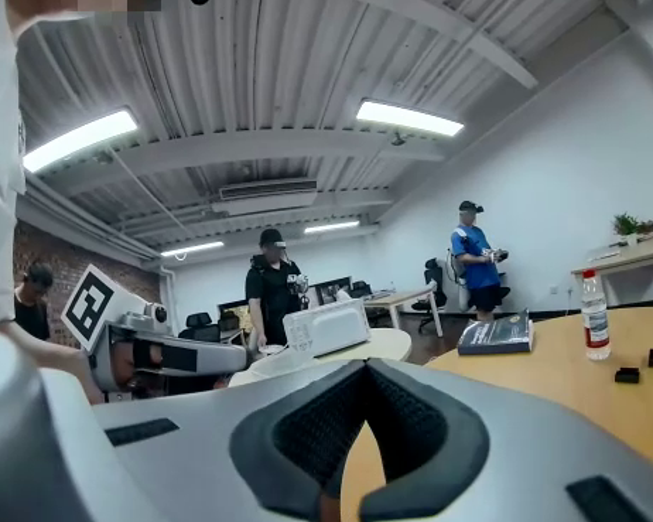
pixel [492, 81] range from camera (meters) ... 1.60
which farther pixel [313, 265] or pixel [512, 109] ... pixel [313, 265]
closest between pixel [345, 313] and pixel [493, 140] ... pixel [345, 313]
